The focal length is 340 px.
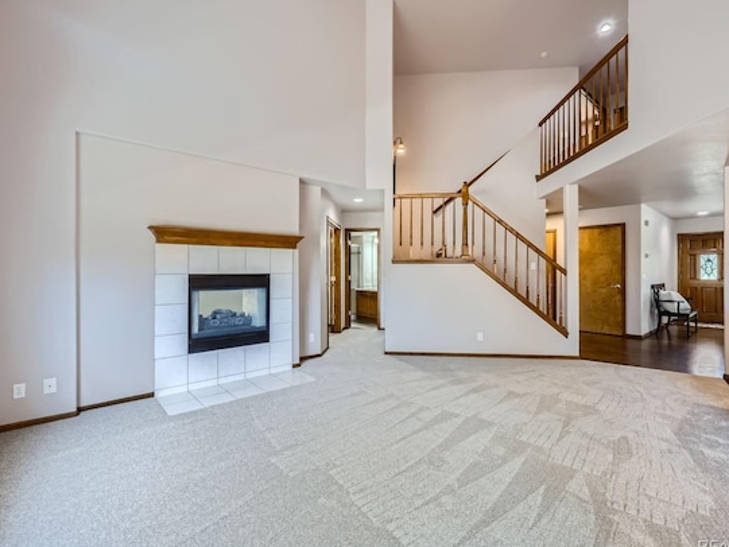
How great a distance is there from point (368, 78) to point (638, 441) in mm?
4930

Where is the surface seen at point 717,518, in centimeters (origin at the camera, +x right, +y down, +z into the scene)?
(172, 119, 175)

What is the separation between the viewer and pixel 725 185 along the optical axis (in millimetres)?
4084

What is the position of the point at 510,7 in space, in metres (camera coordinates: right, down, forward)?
(2.06, -3.80, 4.94)

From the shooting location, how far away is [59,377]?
106 inches

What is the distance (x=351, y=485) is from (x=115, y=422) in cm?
203

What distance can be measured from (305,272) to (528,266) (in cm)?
355

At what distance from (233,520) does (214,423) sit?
117 cm

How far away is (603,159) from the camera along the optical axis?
410cm

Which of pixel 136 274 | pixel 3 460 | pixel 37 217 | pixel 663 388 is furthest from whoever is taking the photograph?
pixel 663 388

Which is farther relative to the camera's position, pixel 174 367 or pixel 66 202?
pixel 174 367

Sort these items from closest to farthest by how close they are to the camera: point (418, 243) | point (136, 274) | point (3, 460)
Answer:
point (3, 460)
point (136, 274)
point (418, 243)

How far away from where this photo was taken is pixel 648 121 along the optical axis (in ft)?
10.9

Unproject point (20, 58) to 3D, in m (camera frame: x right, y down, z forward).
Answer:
(-2.63, -1.64, 2.52)

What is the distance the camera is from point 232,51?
355 cm

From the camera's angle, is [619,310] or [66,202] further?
[619,310]

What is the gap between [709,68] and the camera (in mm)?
2693

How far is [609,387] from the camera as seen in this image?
3.66 meters

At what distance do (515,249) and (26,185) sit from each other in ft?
18.9

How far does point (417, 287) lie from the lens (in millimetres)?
4969

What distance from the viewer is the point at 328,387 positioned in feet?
11.6

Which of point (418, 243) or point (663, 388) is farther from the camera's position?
point (418, 243)

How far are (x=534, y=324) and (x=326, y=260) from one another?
3120mm
